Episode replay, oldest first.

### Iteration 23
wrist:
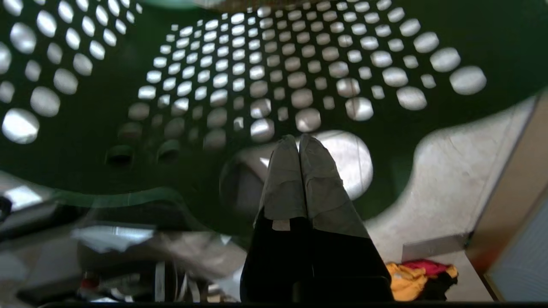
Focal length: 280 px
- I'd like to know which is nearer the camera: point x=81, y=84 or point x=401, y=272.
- Point x=81, y=84, I think.
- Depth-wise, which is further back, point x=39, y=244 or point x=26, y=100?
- It would be point x=39, y=244.
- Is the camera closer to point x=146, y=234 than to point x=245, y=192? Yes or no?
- Yes

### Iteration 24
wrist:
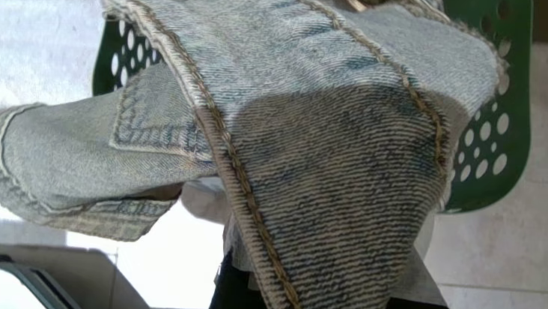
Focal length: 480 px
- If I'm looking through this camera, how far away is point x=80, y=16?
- Close to 738 millimeters.
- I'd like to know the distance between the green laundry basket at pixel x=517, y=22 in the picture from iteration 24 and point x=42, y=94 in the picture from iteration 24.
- About 628 millimeters.

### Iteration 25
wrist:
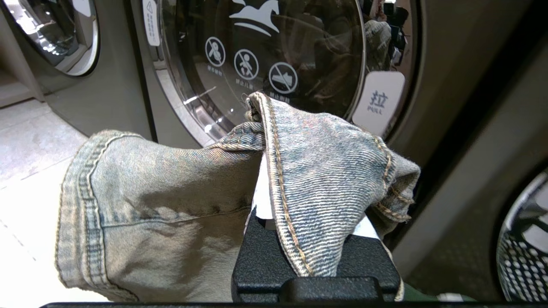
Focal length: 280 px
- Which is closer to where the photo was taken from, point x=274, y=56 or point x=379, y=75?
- Going with point x=379, y=75.
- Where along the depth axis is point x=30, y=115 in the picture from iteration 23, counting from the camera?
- Close to 198 millimeters.
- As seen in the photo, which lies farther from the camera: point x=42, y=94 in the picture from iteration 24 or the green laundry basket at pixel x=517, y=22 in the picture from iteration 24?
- Probably point x=42, y=94 in the picture from iteration 24.
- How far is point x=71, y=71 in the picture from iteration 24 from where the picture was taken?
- Depth: 716 millimeters.
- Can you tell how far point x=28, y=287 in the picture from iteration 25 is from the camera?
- It's about 692 millimeters away.
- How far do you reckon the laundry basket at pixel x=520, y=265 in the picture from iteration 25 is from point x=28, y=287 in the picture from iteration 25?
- It's about 1029 millimeters.
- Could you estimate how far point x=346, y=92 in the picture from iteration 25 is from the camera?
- Somewhere near 431 millimeters.
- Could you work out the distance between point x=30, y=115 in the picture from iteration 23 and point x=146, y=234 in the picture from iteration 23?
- It comes to 209 millimeters.
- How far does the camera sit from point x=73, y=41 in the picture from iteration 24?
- I'd say 728 millimeters.
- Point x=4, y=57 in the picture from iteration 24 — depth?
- The depth is 715 millimeters.
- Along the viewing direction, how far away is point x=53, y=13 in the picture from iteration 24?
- 736 millimeters.
